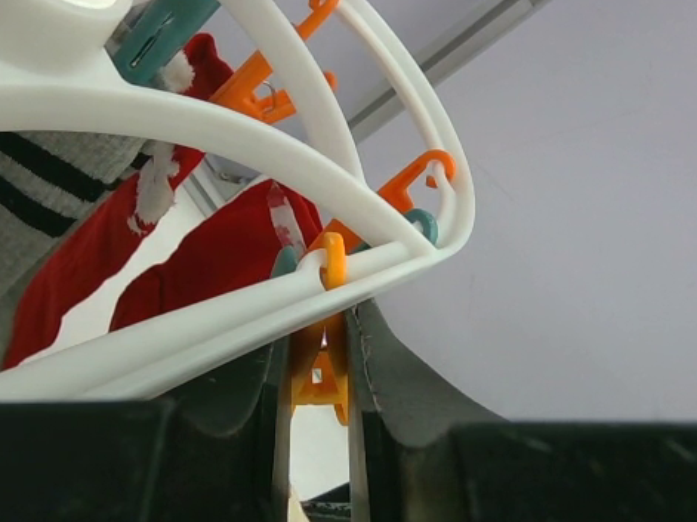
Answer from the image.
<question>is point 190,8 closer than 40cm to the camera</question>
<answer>yes</answer>
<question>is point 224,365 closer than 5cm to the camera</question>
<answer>no</answer>
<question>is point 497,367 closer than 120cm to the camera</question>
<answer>yes</answer>
